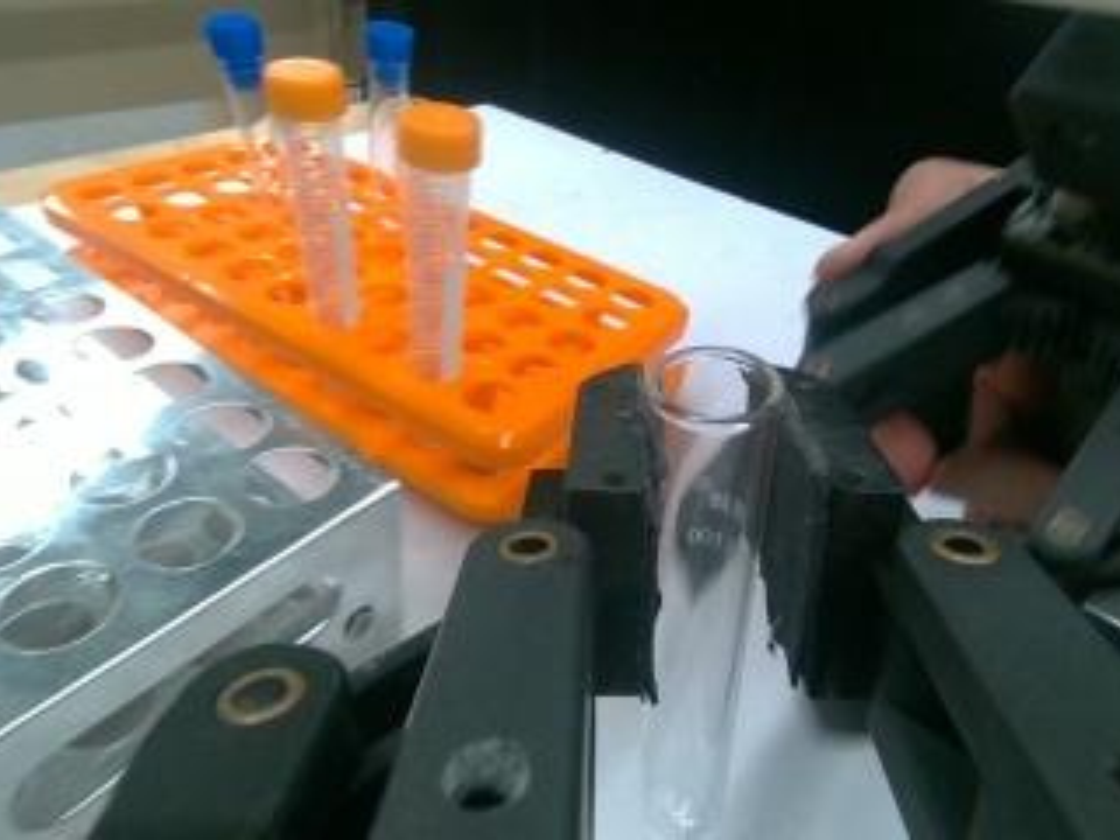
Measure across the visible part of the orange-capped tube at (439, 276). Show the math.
True size ~ 8.2 cm
Opposite edges: (439, 103), (439, 379)
Size in the image = 379 - 103 = 276 px
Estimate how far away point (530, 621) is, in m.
0.063
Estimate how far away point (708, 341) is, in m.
0.384
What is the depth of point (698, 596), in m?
0.097
